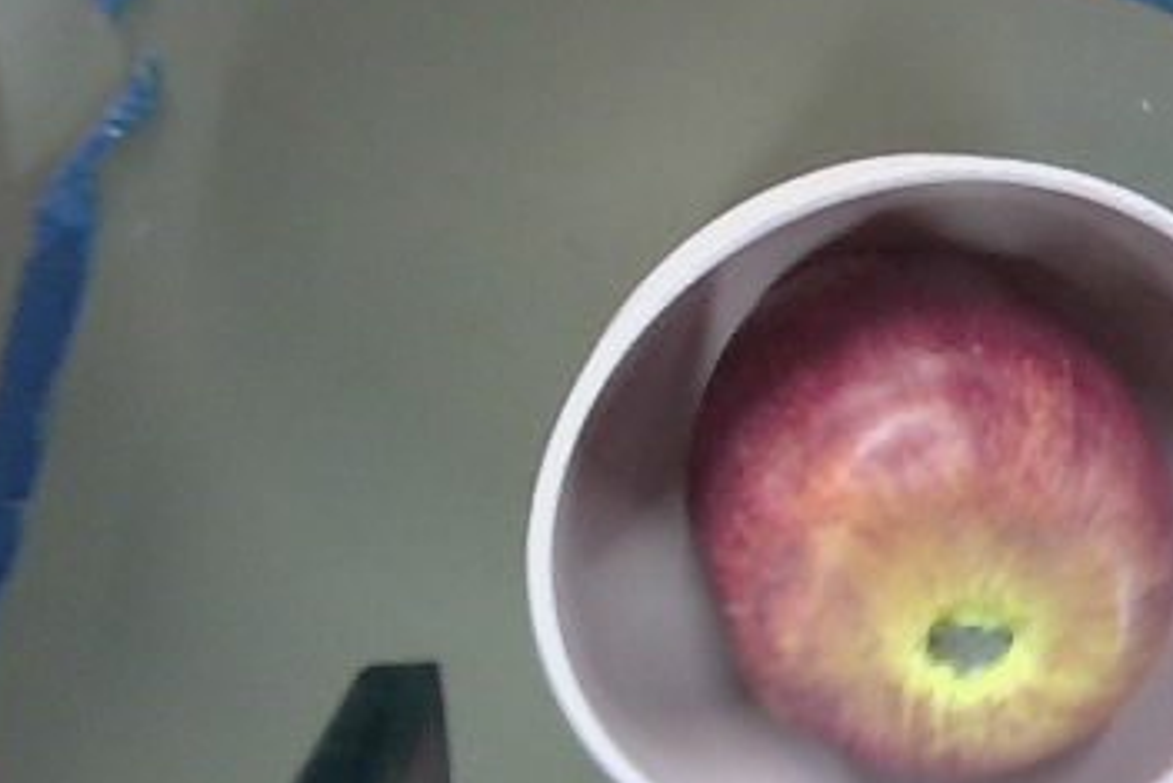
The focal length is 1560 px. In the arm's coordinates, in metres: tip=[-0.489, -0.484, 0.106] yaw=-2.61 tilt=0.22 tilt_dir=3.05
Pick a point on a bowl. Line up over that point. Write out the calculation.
Bowl: pixel (654, 701)
Spot straight below the gripper: (817, 484)
Error right in the image: about -0.022 m
Error up in the image: about -0.047 m
Image right, in the arm's axes = (cos(yaw), sin(yaw)) = (cos(-2.61), sin(-2.61)) = (-0.862, -0.507)
Image up, in the arm's axes = (-sin(yaw), cos(yaw)) = (0.507, -0.862)
Move = error right * image right + error up * image up = -0.022 * (-0.862, -0.507) + (-0.047) * (0.507, -0.862) = (-0.005, 0.052) m
Target = tip + move = (-0.489, -0.484) + (-0.005, 0.052) = (-0.494, -0.432) m
Distance to move = sqrt((-0.005)^2 + 0.052^2) = 0.052 m
Lined up before moving (within 0.02 m)? 0.052 >= 0.02, so no
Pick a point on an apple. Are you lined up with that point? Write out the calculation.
Apple: pixel (928, 484)
Spot straight below the gripper: (817, 484)
Error right in the image: about 0.014 m
Error up in the image: about 0.000 m
Image right, in the arm's axes = (cos(yaw), sin(yaw)) = (cos(-2.61), sin(-2.61)) = (-0.862, -0.507)
Image up, in the arm's axes = (-sin(yaw), cos(yaw)) = (0.507, -0.862)
Move = error right * image right + error up * image up = 0.014 * (-0.862, -0.507) + 0.000 * (0.507, -0.862) = (-0.012, -0.007) m
Target = tip + move = (-0.489, -0.484) + (-0.012, -0.007) = (-0.501, -0.491) m
Distance to move = sqrt((-0.012)^2 + (-0.007)^2) = 0.014 m
Lined up (within 0.02 m)? 0.014 < 0.02, so yes
